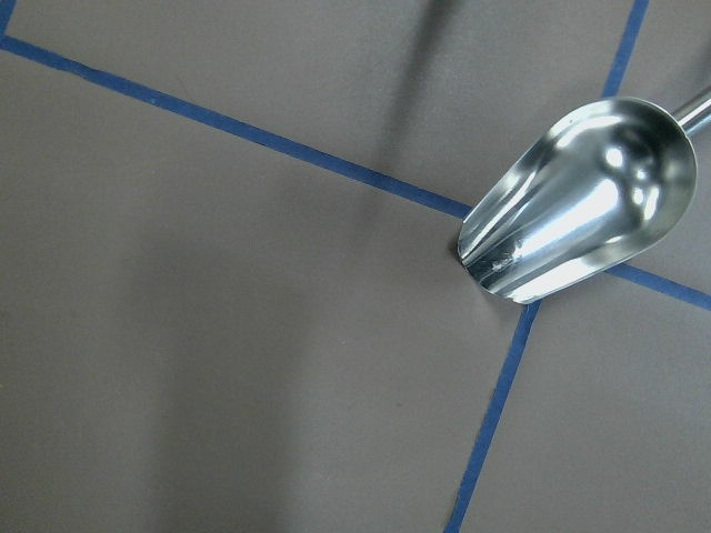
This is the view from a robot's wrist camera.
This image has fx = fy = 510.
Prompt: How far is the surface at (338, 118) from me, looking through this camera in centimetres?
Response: ~34.6 cm

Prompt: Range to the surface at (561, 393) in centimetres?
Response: ~35.0 cm

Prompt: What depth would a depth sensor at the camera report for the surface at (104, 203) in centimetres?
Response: ~34.2 cm

